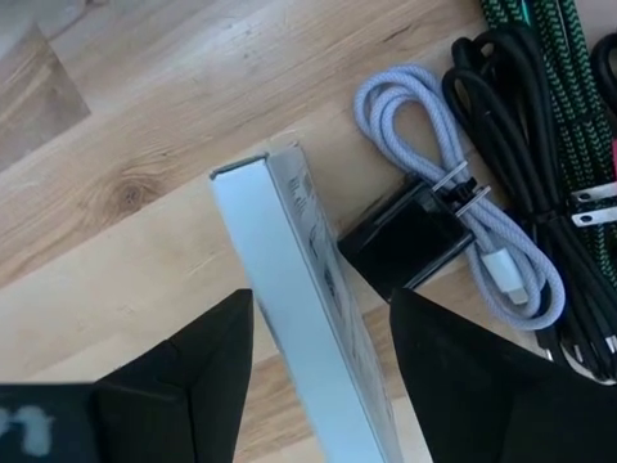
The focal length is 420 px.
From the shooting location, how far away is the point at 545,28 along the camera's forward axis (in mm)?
150

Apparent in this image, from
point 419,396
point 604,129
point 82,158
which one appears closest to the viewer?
point 419,396

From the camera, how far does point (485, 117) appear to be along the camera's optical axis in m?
0.150

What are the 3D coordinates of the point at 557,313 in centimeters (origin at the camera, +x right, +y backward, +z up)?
(8.9, -15.3, -2.9)

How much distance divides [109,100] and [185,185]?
0.046m

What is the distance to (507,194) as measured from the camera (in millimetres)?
163

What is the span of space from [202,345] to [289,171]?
0.060 meters

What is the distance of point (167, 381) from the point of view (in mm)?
60

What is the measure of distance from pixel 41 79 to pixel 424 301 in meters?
0.172

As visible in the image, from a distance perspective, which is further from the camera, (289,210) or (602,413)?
(289,210)

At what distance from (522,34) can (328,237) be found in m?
0.094

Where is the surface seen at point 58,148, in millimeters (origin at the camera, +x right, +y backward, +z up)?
(-107, -172, 35)

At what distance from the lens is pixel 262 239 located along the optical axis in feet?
0.302

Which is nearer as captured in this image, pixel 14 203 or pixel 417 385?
pixel 417 385

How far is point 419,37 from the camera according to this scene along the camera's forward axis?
0.162 metres

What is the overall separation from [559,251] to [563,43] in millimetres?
74

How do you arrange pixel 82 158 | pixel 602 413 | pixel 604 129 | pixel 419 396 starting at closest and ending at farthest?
pixel 602 413 < pixel 419 396 < pixel 604 129 < pixel 82 158

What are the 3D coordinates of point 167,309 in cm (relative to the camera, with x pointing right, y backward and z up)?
(-6.5, -18.9, -3.6)

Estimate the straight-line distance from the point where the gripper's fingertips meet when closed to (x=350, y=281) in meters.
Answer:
0.075

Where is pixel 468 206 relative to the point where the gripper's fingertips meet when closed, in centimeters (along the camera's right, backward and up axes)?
(5.4, -4.5, 2.9)

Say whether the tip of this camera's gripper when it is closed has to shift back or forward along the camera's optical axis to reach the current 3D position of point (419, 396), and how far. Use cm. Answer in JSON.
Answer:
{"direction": "back", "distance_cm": 2.0}

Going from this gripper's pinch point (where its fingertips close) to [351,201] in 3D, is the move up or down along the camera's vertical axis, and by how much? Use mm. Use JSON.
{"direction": "up", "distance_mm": 33}

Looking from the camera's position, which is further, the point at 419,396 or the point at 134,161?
the point at 134,161

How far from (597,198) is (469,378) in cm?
12.6

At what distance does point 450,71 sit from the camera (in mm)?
148

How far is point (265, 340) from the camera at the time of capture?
0.191 m

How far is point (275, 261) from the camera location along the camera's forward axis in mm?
93
